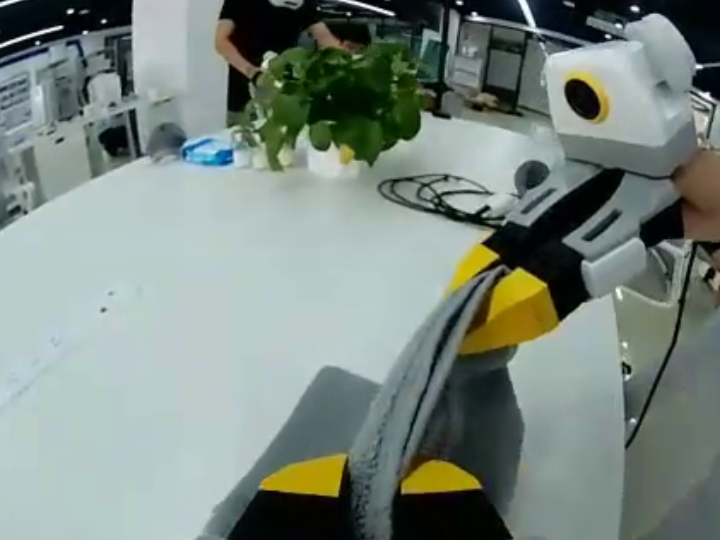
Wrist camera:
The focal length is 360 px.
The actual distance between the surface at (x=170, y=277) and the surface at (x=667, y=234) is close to 50.6 cm.
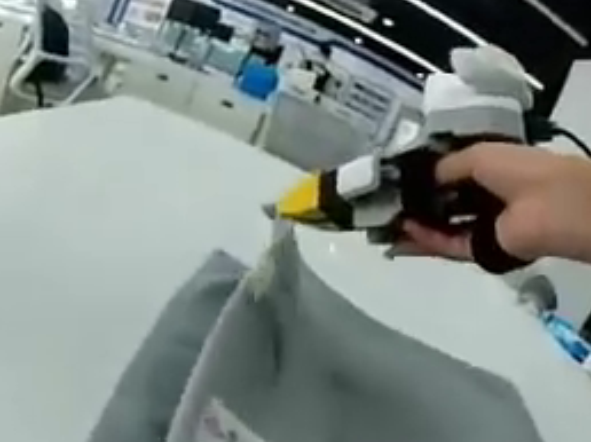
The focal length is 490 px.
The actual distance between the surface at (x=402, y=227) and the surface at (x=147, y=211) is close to 25.5 cm.
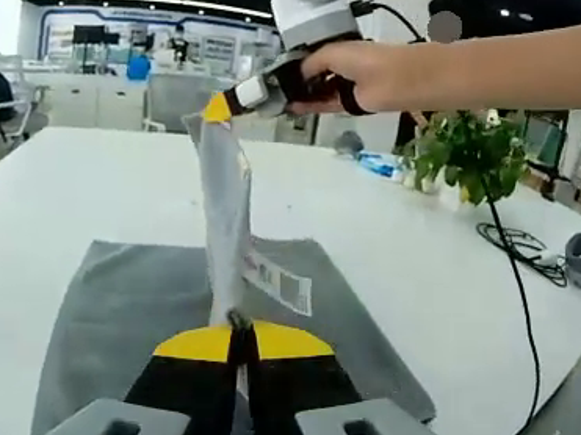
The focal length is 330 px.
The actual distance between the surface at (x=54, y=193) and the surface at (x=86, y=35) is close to 567.0 cm.
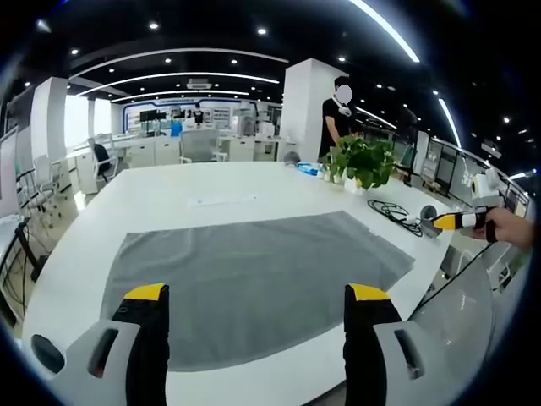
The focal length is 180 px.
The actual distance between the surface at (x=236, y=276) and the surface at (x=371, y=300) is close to 27.7 cm.
